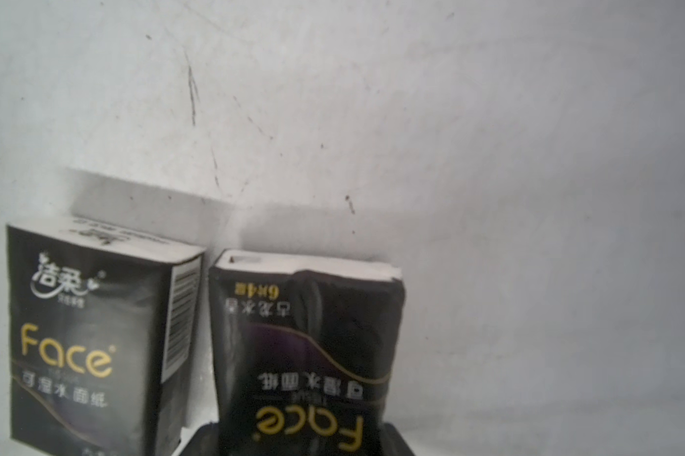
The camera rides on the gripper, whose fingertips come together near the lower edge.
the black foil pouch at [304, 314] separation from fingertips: 4.2 cm
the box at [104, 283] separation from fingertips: 6.7 cm
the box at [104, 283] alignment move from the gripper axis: left by 4.8 cm, up by 4.6 cm
